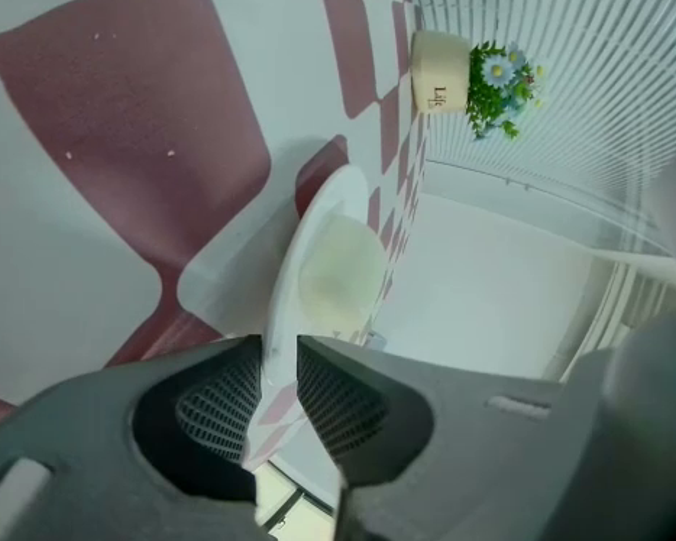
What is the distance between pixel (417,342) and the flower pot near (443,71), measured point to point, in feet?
9.4
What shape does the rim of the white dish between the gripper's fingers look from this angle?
A narrow oval
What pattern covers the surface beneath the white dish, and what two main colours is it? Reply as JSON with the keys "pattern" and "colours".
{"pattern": "checkered", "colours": ["dark red", "white"]}
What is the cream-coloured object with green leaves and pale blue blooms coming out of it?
It is a small flower pot.
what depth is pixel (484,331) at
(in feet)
7.8
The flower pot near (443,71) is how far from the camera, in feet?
0.7
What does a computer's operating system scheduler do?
It decides which program or task gets to use the processor and when.
